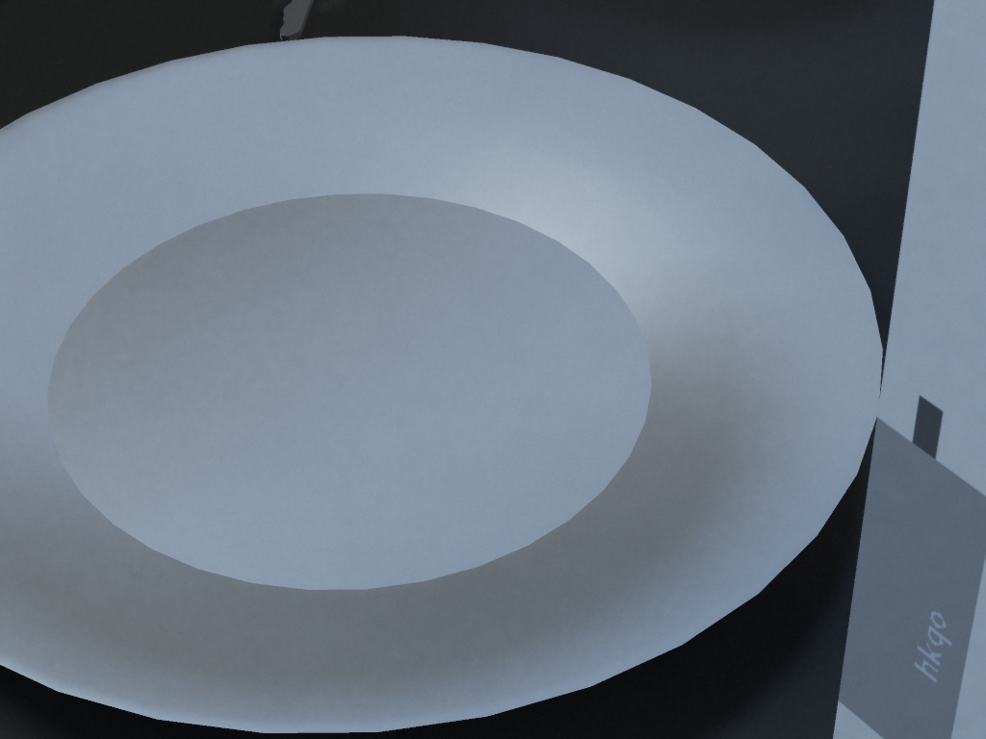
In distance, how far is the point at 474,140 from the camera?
0.62 m

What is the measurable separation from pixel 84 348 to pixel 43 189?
0.06m

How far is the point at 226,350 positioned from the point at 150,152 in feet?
0.25

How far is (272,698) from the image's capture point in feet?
1.52

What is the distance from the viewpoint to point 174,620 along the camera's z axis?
0.49 m

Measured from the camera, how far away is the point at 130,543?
514 mm

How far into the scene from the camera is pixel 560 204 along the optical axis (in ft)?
1.98

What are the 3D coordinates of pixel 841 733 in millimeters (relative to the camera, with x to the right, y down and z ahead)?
(47, 50, 317)

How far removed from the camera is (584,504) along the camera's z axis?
20.62 inches

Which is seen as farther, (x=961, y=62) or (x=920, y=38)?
(x=920, y=38)

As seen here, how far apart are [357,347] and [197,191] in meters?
0.07

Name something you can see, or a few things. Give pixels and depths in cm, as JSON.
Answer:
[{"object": "plate", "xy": [402, 382], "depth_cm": 55.6}]

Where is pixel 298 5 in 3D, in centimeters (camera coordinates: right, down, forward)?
(-5.8, -10.8, 68.7)

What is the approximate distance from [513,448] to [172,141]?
0.14 m

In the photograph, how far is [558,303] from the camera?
0.58 metres

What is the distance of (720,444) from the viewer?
529mm

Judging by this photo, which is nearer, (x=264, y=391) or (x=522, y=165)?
(x=264, y=391)

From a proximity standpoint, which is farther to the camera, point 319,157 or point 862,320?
point 319,157
